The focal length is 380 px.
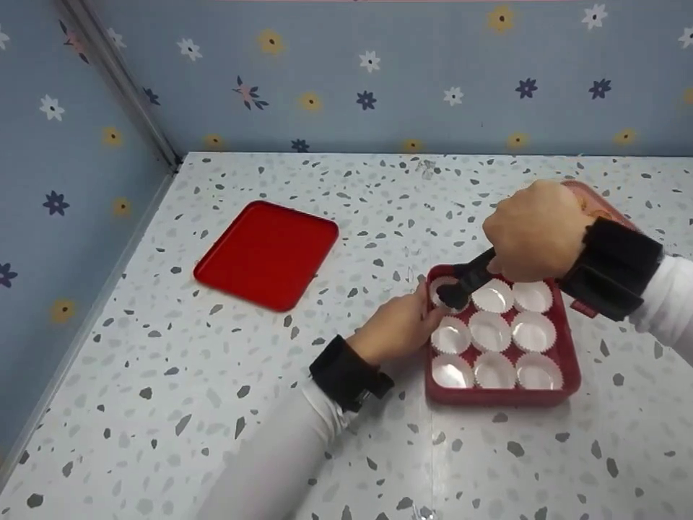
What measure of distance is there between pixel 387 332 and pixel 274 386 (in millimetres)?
198

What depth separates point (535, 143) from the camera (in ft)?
2.407

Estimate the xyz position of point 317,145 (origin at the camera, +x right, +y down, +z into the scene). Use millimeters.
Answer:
(-59, -241, 819)

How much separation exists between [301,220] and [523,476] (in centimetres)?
51.6

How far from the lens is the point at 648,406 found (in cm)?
43.3

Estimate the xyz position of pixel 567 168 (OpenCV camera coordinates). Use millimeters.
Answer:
(431, -180, 694)

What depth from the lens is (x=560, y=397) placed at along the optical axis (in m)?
0.446

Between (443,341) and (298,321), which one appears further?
(298,321)

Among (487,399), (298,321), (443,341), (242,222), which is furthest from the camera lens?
(242,222)

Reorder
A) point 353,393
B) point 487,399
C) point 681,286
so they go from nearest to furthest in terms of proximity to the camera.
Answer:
point 681,286 < point 353,393 < point 487,399

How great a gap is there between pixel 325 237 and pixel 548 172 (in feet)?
1.474

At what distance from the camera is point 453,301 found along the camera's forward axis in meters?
0.492

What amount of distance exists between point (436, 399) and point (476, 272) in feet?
0.575

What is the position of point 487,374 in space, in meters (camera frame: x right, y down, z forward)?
(0.189, 0.154, 0.487)

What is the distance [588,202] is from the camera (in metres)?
0.628

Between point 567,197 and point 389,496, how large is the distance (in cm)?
37.6

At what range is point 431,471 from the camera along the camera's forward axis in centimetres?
43.9

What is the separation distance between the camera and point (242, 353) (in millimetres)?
569

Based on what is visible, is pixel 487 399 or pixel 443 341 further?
pixel 443 341

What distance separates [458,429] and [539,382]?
118 millimetres

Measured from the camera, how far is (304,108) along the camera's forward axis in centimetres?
76.5

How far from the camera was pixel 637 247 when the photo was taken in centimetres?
25.5

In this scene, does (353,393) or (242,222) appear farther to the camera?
(242,222)
